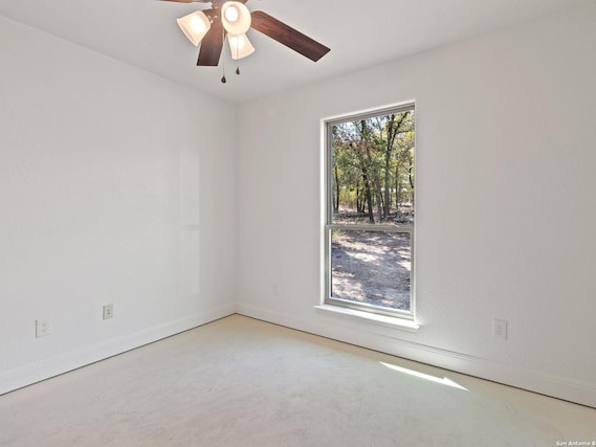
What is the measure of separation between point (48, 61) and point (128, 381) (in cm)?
233

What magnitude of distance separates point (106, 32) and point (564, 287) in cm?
352

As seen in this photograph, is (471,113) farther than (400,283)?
No

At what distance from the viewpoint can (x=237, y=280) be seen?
373cm

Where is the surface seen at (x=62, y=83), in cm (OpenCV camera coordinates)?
(-172, -103, 237)

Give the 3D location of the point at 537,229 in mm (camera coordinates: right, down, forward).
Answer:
(1576, 41, 1986)

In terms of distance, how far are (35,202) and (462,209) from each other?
3.04 metres

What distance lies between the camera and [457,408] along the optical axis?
1.85 m

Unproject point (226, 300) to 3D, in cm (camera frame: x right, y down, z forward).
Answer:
(-82, 89, 365)

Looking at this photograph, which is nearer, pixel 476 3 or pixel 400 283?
pixel 476 3

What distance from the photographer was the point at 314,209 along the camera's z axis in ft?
10.1

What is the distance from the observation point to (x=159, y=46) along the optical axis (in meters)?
2.43

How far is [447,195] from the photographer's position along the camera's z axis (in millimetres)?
2326

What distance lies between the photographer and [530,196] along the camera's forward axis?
2.00m

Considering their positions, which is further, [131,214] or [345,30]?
[131,214]

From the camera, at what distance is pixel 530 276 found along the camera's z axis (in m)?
2.01

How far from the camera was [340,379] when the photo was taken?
7.25 feet

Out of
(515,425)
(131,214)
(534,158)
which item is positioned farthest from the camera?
(131,214)

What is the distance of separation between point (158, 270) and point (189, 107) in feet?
5.40

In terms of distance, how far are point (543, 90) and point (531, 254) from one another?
3.51 feet

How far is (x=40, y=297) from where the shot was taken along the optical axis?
2.27 metres

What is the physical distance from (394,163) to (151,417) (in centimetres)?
249

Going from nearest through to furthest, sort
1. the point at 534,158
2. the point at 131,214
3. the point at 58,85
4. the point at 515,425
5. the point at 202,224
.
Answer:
1. the point at 515,425
2. the point at 534,158
3. the point at 58,85
4. the point at 131,214
5. the point at 202,224
